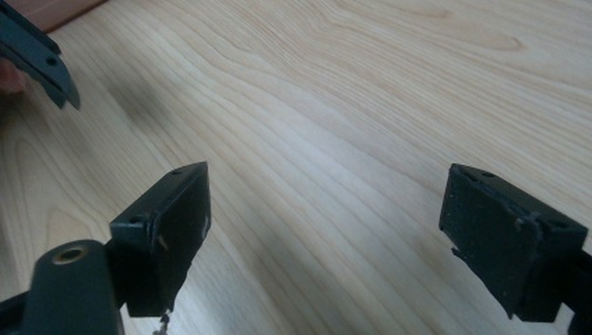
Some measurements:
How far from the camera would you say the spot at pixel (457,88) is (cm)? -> 14.3 centimeters.
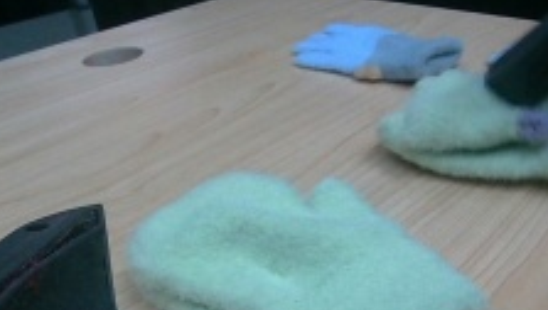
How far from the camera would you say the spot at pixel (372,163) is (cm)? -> 26.0 centimeters.
